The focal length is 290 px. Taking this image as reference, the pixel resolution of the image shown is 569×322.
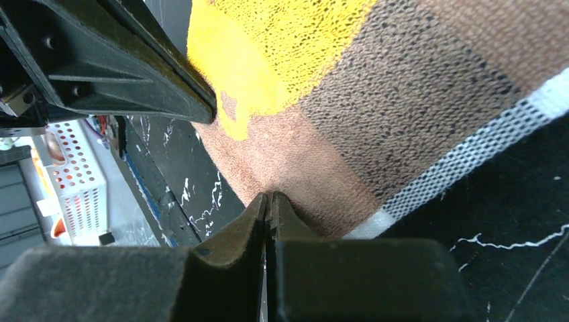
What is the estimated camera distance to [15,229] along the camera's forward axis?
1.948m

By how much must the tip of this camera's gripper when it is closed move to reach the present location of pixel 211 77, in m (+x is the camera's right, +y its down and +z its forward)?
(-0.031, -0.063, 0.006)

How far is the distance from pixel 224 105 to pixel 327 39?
0.239ft

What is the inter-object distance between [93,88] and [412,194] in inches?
6.78

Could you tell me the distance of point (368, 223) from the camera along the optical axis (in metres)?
0.112

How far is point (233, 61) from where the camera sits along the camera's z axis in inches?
5.37

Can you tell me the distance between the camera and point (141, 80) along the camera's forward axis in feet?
0.486

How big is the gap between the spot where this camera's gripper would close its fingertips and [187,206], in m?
0.142

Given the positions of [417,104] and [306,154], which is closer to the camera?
[417,104]

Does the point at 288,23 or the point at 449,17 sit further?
the point at 288,23

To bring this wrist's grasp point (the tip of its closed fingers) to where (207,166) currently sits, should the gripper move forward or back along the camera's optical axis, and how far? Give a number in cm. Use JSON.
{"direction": "forward", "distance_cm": 6.4}

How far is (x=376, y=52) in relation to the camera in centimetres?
9.1

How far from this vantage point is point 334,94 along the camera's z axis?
105mm

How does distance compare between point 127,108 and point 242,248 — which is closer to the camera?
point 242,248

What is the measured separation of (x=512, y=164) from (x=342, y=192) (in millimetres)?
55

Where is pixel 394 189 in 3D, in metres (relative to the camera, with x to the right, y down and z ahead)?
(0.038, 0.009, 0.101)

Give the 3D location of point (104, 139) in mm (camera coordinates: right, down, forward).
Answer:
(-296, -41, 473)

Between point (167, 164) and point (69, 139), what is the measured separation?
41.1 centimetres

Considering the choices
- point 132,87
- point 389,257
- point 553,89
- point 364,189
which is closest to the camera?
point 389,257

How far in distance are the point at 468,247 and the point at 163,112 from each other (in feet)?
0.518

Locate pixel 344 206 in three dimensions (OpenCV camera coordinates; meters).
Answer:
(0.024, 0.017, 0.117)

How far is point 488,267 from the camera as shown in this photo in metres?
0.089

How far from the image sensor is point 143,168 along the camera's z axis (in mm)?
347

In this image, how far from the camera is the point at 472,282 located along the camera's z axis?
0.094 meters

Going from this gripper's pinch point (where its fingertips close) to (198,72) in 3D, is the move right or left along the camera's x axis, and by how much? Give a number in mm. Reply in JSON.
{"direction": "left", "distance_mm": 40}

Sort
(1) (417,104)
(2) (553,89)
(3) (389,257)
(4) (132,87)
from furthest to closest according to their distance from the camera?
(4) (132,87) > (1) (417,104) > (2) (553,89) > (3) (389,257)
